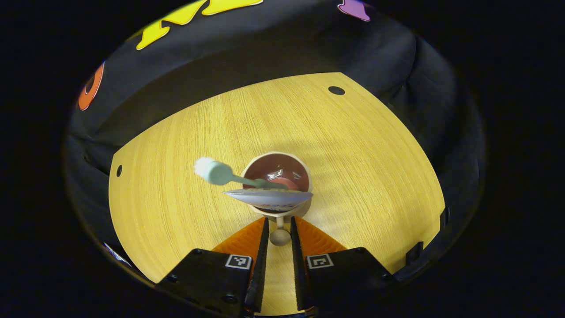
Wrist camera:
Could you check if point column 223, row 107 is closer to the camera than 20 centimetres? True or false?
Answer:
false
Next, the distance between point column 389, row 217 and point column 253, row 88. (in cm) Answer in a sentence.
Answer:
The actual distance between point column 389, row 217 and point column 253, row 88 is close to 57.4 centimetres.
Does point column 201, row 187 lie farther from the camera than point column 380, row 129? True or false?
Answer:
false
Camera-to-point column 253, row 88 range? (in cm) Answer in a sentence.
Answer:
In this image, the depth of point column 253, row 88 is roughly 40.0 centimetres.
How far into the scene is point column 389, row 217, counting from the camera? (in cm) Answer in a sentence.
Answer:
From the look of it, point column 389, row 217 is 24.0 centimetres from the camera.
Measure point column 201, row 187 to point column 380, row 129, straight line. (in cm) Answer in a sentence.
Answer:
The distance from point column 201, row 187 to point column 380, row 129 is 53.2 centimetres.
how far away is point column 270, row 109 from the camera in this shot
(in cm) Answer in a sentence.
Answer:
The distance between the lens and point column 270, row 109 is 36.6 centimetres.
